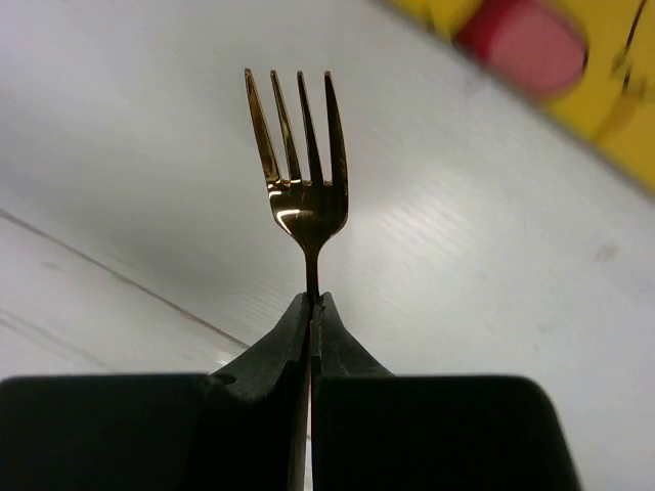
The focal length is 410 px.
Along the optical axis, what's the offset from the slim gold metal fork at [311, 205] to point [25, 92]? [cm] Digits only.
3.9
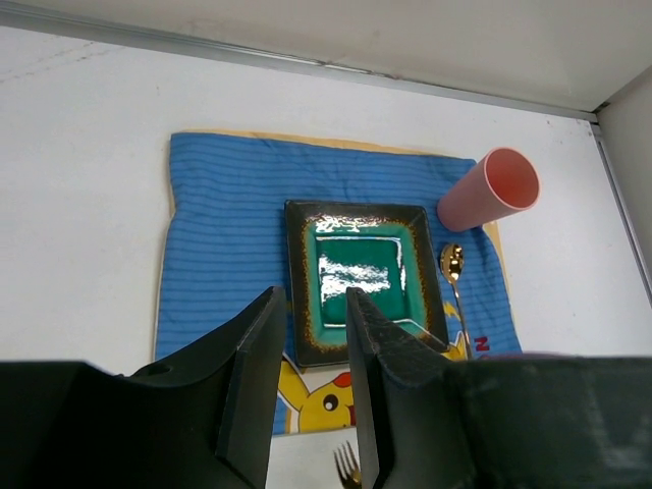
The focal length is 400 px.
Along the optical axis, what's the offset from the pink plastic cup at [489, 189] to point [214, 28]? [cm] Digits only.
8.2
